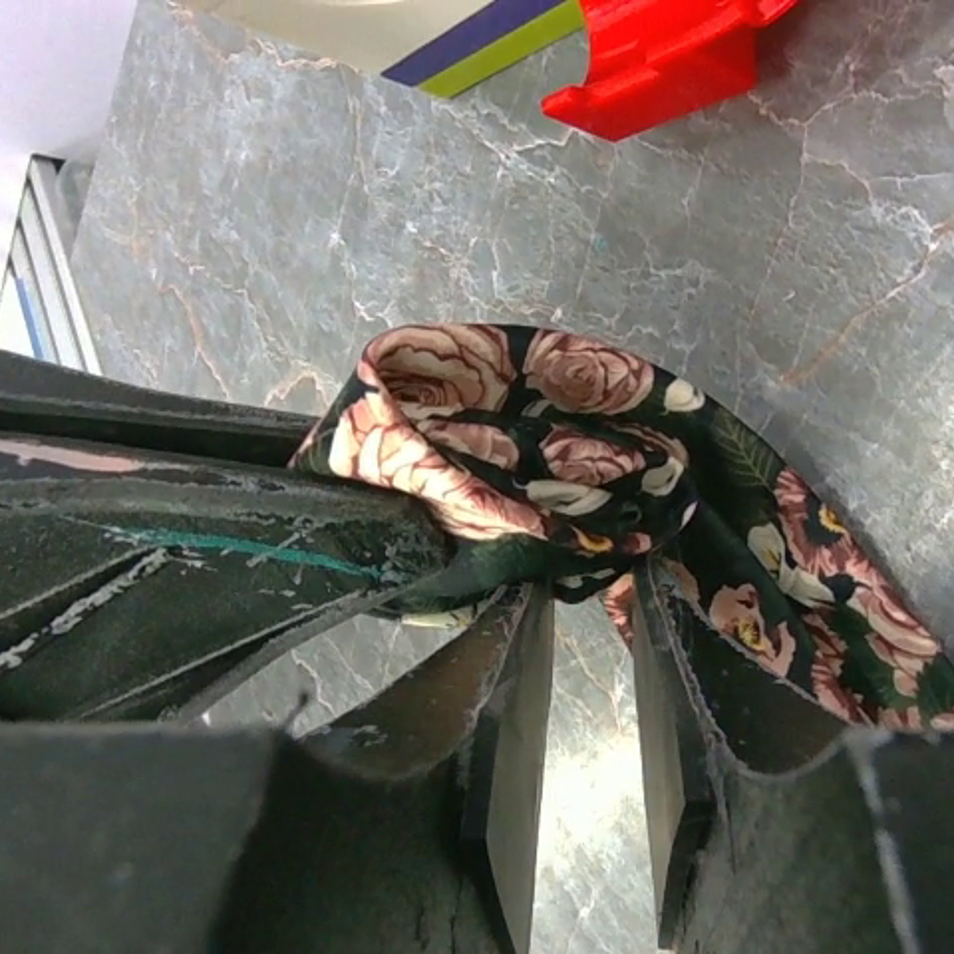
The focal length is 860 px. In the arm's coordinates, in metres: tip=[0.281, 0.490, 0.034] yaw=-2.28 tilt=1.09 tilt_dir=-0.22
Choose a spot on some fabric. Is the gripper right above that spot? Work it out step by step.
Fabric: pixel (577, 466)
Where the gripper would land: (672, 567)
Gap right in the image ≈ 0.009 m, ignoring height (the point only appears left of the landing spot because of the viewpoint)
Gap up in the image ≈ 0.018 m
Image right, in the arm's axes = (cos(yaw), sin(yaw)) = (cos(-2.28), sin(-2.28)) = (-0.651, -0.759)
Image up, in the arm's axes = (-sin(yaw), cos(yaw)) = (0.759, -0.651)
Move = gap right * image right + gap up * image up = 0.009 * (-0.651, -0.759) + 0.018 * (0.759, -0.651) = (0.008, -0.019) m
New position = tip + move = (0.281, 0.490) + (0.008, -0.019) = (0.289, 0.471) m
Length of the move = sqrt(0.008^2 + (-0.019)^2) = 0.021 m
Lined up (within 0.02 m)? 0.021 >= 0.02, so no
